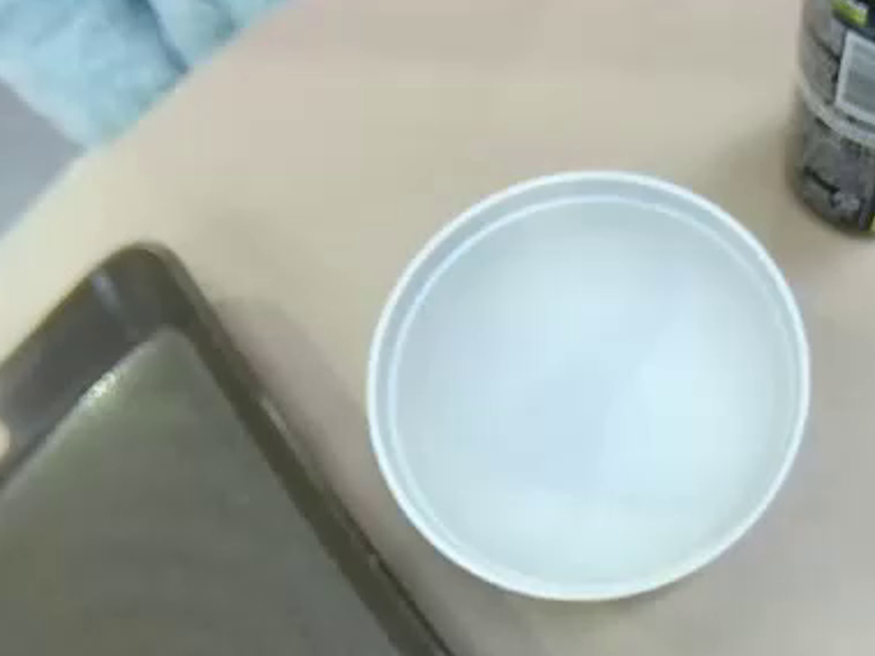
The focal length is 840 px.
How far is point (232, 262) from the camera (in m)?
0.286
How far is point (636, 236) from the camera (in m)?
0.229
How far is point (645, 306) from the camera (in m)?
0.248
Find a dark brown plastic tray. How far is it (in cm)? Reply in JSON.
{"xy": [81, 624], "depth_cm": 26.2}
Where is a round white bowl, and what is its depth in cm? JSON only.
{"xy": [589, 382], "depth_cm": 25.4}
